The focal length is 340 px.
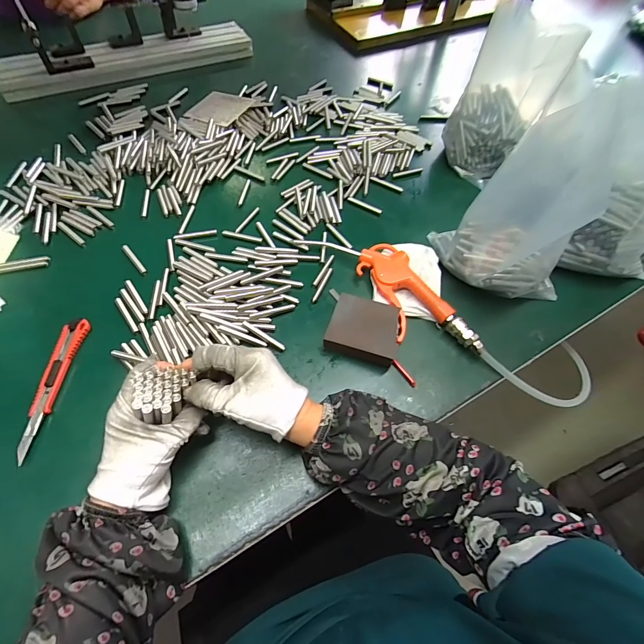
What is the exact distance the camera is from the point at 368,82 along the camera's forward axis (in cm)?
74.7

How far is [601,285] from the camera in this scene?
1.558 feet

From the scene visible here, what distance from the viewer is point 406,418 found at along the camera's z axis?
13.01 inches

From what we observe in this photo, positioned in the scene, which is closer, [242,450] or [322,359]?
[242,450]

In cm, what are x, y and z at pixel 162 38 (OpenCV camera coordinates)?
(-34.2, -60.7, 73.3)

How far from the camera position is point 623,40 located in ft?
3.56

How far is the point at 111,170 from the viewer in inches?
21.29

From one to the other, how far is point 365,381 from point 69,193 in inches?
20.23

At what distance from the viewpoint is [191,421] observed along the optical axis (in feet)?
1.00

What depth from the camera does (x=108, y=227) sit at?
487mm

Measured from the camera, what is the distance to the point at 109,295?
42.4 centimetres

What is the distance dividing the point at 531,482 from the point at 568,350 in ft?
1.12

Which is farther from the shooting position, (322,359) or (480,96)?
(480,96)

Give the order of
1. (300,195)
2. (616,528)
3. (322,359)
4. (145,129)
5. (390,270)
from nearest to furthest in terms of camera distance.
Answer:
(322,359)
(390,270)
(300,195)
(145,129)
(616,528)

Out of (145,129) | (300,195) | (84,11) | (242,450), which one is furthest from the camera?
(84,11)

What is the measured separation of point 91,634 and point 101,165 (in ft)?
1.94

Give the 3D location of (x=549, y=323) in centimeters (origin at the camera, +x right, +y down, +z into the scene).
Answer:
(29.7, 0.2, 44.7)

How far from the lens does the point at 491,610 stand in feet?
0.76

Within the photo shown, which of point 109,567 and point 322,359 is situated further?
point 322,359

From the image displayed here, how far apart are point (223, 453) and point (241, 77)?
2.451 ft

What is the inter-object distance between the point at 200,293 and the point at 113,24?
890mm

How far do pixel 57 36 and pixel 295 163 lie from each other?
548mm

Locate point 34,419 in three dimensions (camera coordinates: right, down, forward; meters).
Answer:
(-0.289, 0.098, 0.344)
